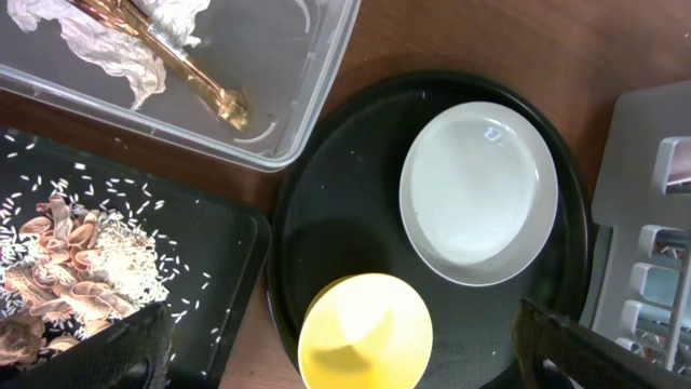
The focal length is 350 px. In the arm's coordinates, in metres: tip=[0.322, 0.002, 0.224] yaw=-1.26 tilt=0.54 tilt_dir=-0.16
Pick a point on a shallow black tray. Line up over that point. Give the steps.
Shallow black tray: pixel (339, 233)
Going straight down, the gripper lands at: (278, 235)
Offset right in the picture ≈ 0.059 m
Offset up in the picture ≈ 0.000 m
Picture right, in the arm's axes = (cos(yaw), sin(yaw)) = (cos(-1.26), sin(-1.26)) = (0.306, -0.952)
Picture up, in the arm's axes = (-sin(yaw), cos(yaw)) = (0.952, 0.306)
Move = offset right × picture right + offset up × picture up = 0.059 × (0.306, -0.952) + 0.000 × (0.952, 0.306) = (0.018, -0.056) m
Goal = tip + move = (0.322, 0.002) + (0.018, -0.056) = (0.340, -0.054) m
Length of the move = √(0.018² + (-0.056)²) = 0.059 m
Lined up before moving (within 0.02 m)? 0.059 ≥ 0.02, so no
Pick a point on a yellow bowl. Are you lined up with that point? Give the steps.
Yellow bowl: pixel (365, 335)
Going straight down, the gripper lands at: (278, 235)
Offset right in the picture ≈ 0.085 m
Offset up in the picture ≈ -0.099 m
Picture right, in the arm's axes = (cos(yaw), sin(yaw)) = (cos(-1.26), sin(-1.26)) = (0.306, -0.952)
Picture up, in the arm's axes = (-sin(yaw), cos(yaw)) = (0.952, 0.306)
Move = offset right × picture right + offset up × picture up = 0.085 × (0.306, -0.952) + (-0.099) × (0.952, 0.306) = (-0.068, -0.111) m
Goal = tip + move = (0.322, 0.002) + (-0.068, -0.111) = (0.254, -0.109) m
Length of the move = √((-0.068)² + (-0.111)²) = 0.130 m
Lined up (within 0.02 m)? 0.130 ≥ 0.02, so no
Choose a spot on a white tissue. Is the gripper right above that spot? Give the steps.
White tissue: pixel (104, 47)
Going straight down, the gripper lands at: (278, 235)
Offset right in the picture ≈ -0.138 m
Offset up in the picture ≈ 0.149 m
Picture right, in the arm's axes = (cos(yaw), sin(yaw)) = (cos(-1.26), sin(-1.26)) = (0.306, -0.952)
Picture up, in the arm's axes = (-sin(yaw), cos(yaw)) = (0.952, 0.306)
Move = offset right × picture right + offset up × picture up = -0.138 × (0.306, -0.952) + 0.149 × (0.952, 0.306) = (0.100, 0.177) m
Goal = tip + move = (0.322, 0.002) + (0.100, 0.177) = (0.422, 0.179) m
Length of the move = √(0.100² + 0.177²) = 0.203 m
Lined up (within 0.02 m)? 0.203 ≥ 0.02, so no
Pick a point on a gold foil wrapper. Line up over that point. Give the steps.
Gold foil wrapper: pixel (133, 19)
Going straight down, the gripper lands at: (278, 235)
Offset right in the picture ≈ -0.109 m
Offset up in the picture ≈ 0.159 m
Picture right, in the arm's axes = (cos(yaw), sin(yaw)) = (cos(-1.26), sin(-1.26)) = (0.306, -0.952)
Picture up, in the arm's axes = (-sin(yaw), cos(yaw)) = (0.952, 0.306)
Move = offset right × picture right + offset up × picture up = -0.109 × (0.306, -0.952) + 0.159 × (0.952, 0.306) = (0.118, 0.152) m
Goal = tip + move = (0.322, 0.002) + (0.118, 0.152) = (0.440, 0.154) m
Length of the move = √(0.118² + 0.152²) = 0.192 m
Lined up before moving (within 0.02 m)? 0.192 ≥ 0.02, so no
